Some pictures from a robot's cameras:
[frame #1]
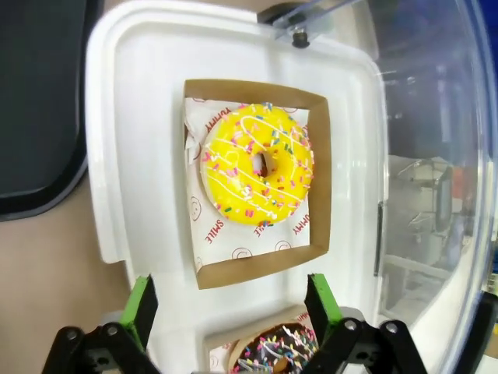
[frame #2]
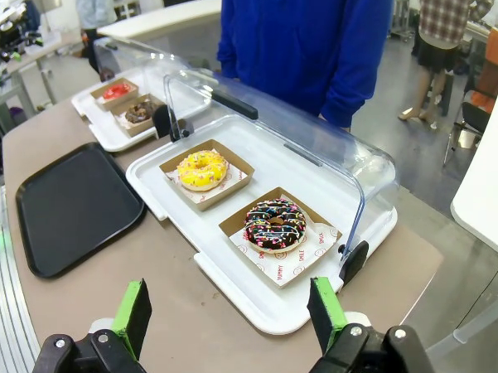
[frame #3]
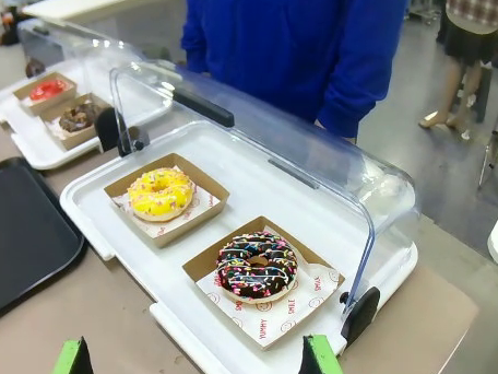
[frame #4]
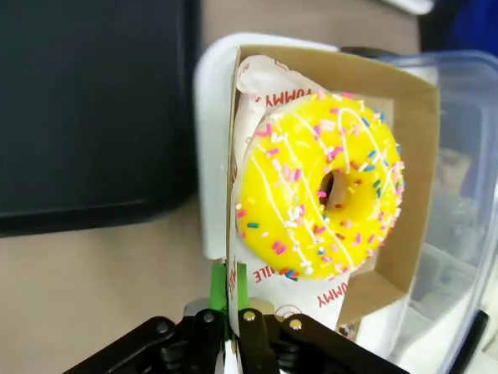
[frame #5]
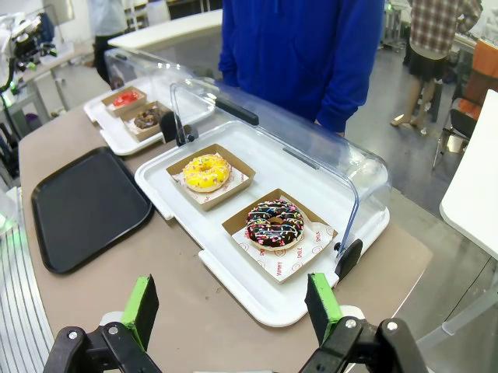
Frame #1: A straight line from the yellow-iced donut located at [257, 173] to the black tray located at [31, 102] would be 17.5 cm long.
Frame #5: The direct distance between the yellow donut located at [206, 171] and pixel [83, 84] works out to 355.7 cm.
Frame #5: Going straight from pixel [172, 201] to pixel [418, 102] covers 249.7 cm.
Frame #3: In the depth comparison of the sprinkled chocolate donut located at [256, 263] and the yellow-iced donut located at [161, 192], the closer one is the sprinkled chocolate donut.
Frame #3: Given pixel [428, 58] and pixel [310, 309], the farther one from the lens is pixel [428, 58].
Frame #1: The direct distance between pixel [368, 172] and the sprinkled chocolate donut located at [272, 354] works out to 22.8 cm.
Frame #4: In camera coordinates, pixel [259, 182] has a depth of 11.0 cm.
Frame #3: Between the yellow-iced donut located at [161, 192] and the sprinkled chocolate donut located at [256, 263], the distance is 18.2 cm.
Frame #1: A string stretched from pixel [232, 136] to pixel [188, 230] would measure 8.0 cm.
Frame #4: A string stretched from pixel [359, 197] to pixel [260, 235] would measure 4.8 cm.
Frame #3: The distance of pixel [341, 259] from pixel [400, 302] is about 9.4 cm.
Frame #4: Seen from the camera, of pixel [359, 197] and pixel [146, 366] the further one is pixel [359, 197].
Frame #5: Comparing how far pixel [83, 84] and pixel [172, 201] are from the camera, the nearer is pixel [172, 201].
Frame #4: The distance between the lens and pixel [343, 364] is 7.8 cm.
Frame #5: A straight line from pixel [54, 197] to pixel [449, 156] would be 266.7 cm long.
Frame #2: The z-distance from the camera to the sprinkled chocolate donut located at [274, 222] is 44.2 cm.
